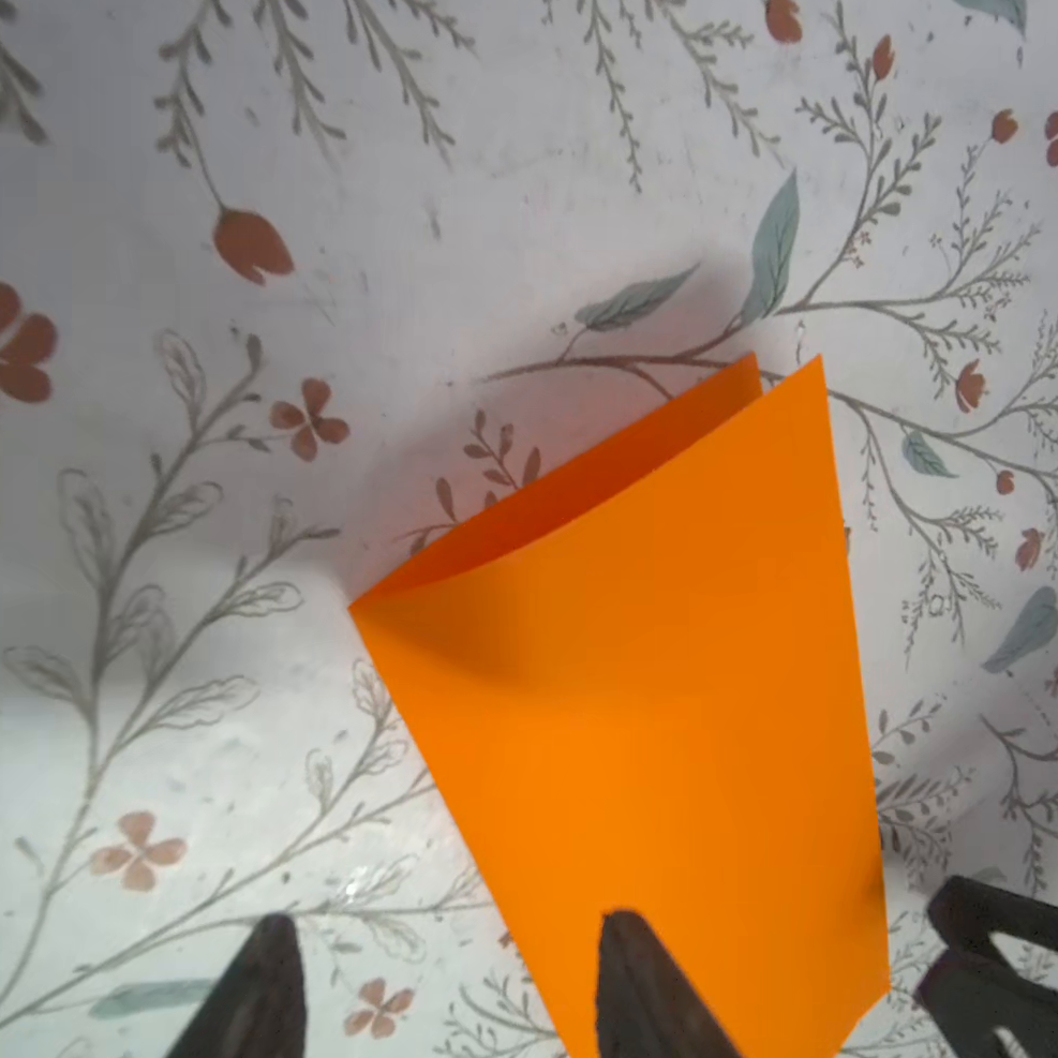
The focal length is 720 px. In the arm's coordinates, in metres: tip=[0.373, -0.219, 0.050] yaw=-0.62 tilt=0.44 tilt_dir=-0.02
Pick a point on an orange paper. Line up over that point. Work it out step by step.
Orange paper: at (614, 650)
Spot straight below the gripper: (358, 773)
Error right in the image ≈ 0.053 m
Error up in the image ≈ 0.018 m
Image right, in the arm's axes = (cos(yaw), sin(yaw)) = (cos(-0.62), sin(-0.62)) = (0.814, -0.581)
Image up, in the arm's axes = (-sin(yaw), cos(yaw)) = (0.581, 0.814)
Move = error right * image right + error up * image up = 0.053 * (0.814, -0.581) + 0.018 * (0.581, 0.814) = (0.054, -0.016) m
Goal = tip + move = (0.373, -0.219) + (0.054, -0.016) = (0.427, -0.235) m
Distance to move = sqrt(0.054^2 + (-0.016)^2) = 0.056 m
Already lined up (within 0.02 m)? 0.056 >= 0.02, so no
